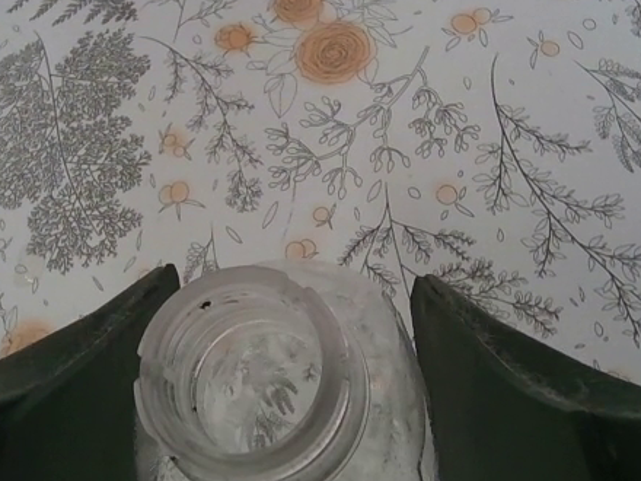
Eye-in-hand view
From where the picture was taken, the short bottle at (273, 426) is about 10.8 cm away.
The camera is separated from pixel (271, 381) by 11.0 cm.
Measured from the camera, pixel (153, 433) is 10.8 cm away.
